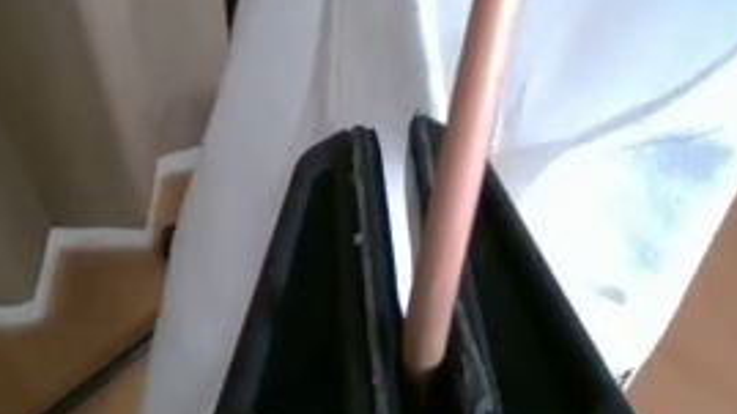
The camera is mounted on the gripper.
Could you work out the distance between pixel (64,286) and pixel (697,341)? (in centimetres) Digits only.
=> 86.4
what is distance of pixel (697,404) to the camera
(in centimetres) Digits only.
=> 116.2
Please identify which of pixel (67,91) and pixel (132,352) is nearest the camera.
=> pixel (67,91)
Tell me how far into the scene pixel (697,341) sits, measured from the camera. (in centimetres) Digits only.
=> 121.1
